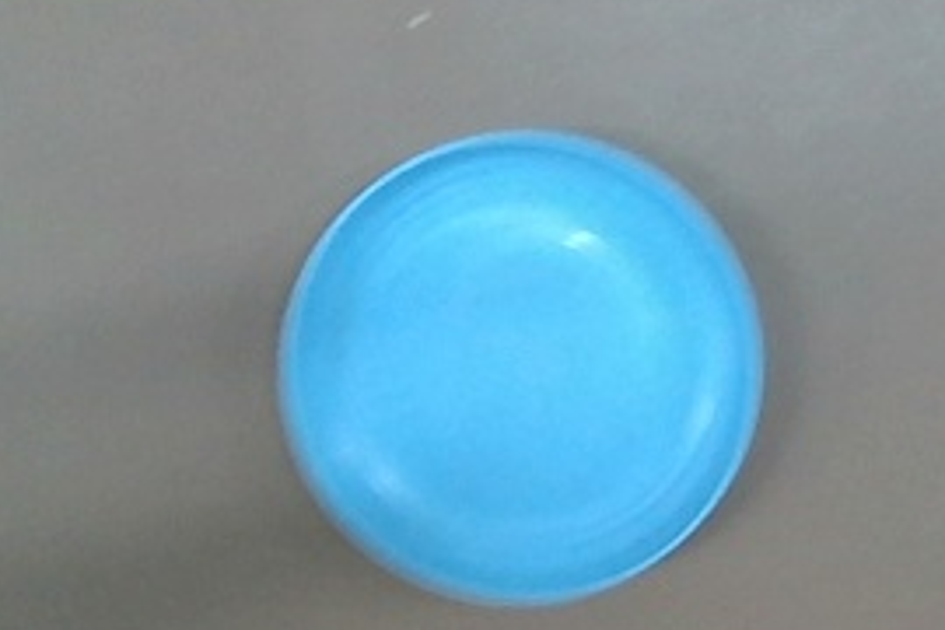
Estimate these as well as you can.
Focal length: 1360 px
Input: Measure the width of the light-blue plate seen at <523, 320> from the image. Report lengths in millimetres. Leave out the unit.
Output: 197
